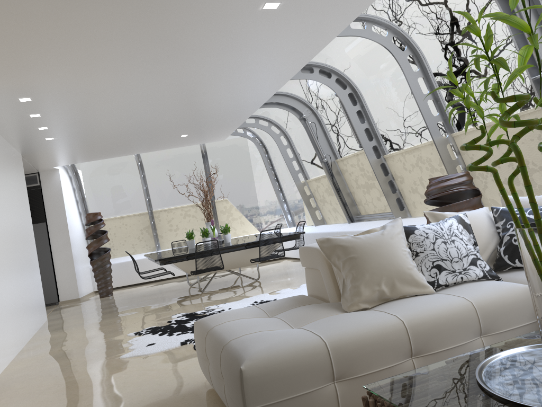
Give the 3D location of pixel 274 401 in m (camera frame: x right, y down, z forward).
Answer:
(0.02, 0.92, 2.19)

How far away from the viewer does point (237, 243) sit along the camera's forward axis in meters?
7.72

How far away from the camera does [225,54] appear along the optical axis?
5.03m

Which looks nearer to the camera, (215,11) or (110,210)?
(215,11)

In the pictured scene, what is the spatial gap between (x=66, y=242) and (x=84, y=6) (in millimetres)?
7720

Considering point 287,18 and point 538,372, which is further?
point 287,18

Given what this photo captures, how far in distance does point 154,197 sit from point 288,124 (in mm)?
3993

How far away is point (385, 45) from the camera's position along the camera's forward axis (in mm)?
5620

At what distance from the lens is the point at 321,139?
8.57 m

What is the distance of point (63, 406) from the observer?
11.3ft

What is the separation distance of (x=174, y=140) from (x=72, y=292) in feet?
13.5

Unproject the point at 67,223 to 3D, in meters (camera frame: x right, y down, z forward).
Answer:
(-4.43, 0.44, 10.23)

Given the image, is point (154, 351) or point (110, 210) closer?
point (154, 351)

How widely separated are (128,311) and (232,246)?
1936 millimetres

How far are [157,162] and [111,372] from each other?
772cm

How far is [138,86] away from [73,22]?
184 cm

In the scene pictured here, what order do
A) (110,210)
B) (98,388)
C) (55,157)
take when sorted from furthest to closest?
1. (110,210)
2. (55,157)
3. (98,388)

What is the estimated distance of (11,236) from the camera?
637 cm

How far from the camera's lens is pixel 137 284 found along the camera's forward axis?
11.5m

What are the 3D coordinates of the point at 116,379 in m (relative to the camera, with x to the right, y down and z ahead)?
(-1.28, 1.46, 3.89)

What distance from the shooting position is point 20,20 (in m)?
3.56

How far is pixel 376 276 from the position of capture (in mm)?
2860

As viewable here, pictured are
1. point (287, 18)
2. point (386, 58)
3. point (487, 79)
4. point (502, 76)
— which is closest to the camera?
point (487, 79)
